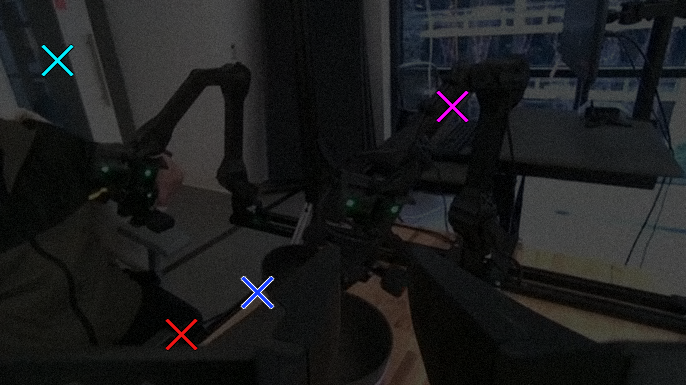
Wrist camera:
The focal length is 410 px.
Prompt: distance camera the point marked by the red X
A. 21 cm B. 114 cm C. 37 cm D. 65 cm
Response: D

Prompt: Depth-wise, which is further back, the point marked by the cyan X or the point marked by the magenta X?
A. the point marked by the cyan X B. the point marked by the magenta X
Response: A

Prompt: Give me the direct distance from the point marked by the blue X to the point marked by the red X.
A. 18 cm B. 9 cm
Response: A

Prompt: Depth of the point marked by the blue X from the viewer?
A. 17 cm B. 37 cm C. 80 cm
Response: C

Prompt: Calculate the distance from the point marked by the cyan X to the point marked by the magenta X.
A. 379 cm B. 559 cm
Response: A

